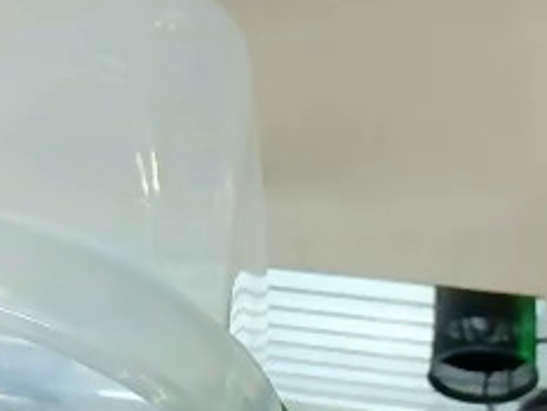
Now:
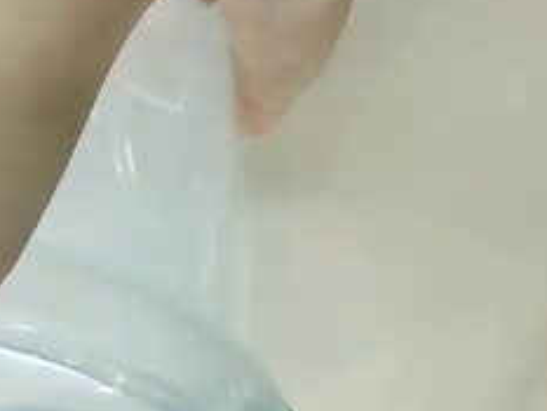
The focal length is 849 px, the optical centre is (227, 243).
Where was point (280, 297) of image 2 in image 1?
[277, 39]
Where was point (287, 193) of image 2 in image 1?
out of view
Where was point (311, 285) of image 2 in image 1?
[317, 19]
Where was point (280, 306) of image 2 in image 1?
[277, 55]
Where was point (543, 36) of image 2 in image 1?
out of view
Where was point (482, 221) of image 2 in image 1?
out of view
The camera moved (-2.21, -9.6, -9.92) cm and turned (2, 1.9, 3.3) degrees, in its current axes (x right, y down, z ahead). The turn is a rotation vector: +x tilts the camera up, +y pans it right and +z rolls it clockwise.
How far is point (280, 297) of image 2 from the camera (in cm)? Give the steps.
Same point in image 1: (277, 39)
Lens distortion: small
With the camera's turn undone = (277, 39) rotated by (-2, -1.9, -3.3) degrees = (238, 69)
Disparity in y = 69 − 297 = -228 px
Pixels from centre = 69 − 243 = -174 px
Depth = (focal length × move down − pixels from centre × move ahead) ÷ disparity = (849 × (-9.6) − (-174) × (-9.92)) ÷ (-228) = (-8150.4 − 1726.08) ÷ (-228) = -9876.48 ÷ (-228) = 43.3 cm
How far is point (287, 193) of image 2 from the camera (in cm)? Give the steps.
Same point in image 1: out of view, so can't triangulate
Estimated depth ≈ 36.9 cm
